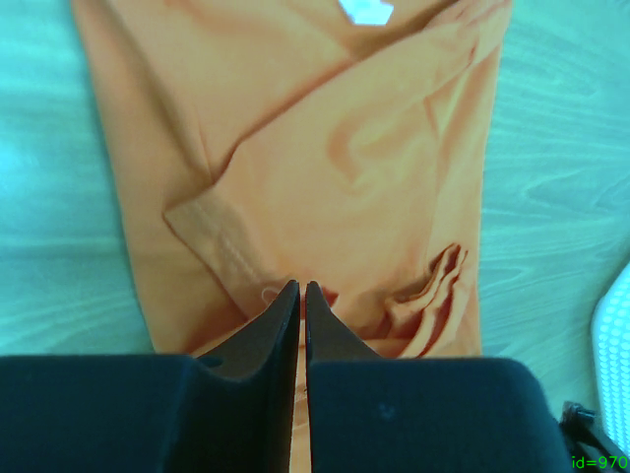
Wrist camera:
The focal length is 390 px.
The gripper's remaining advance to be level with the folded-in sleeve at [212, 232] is 3.4 centimetres.
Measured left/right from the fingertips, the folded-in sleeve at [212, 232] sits 4.3 centimetres to the left.
